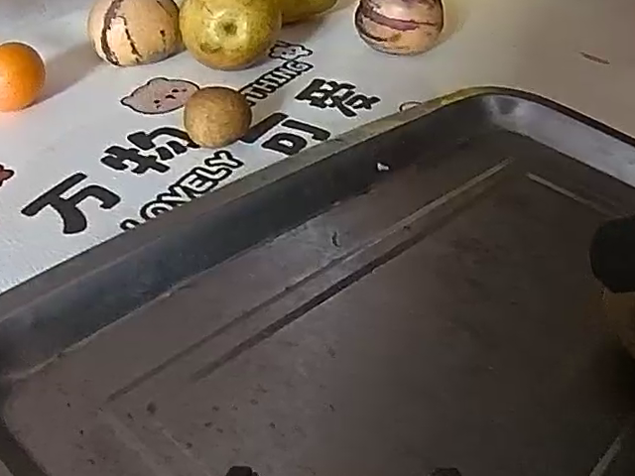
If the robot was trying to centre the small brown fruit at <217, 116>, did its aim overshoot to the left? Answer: no
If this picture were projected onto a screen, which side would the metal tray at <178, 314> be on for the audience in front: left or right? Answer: left
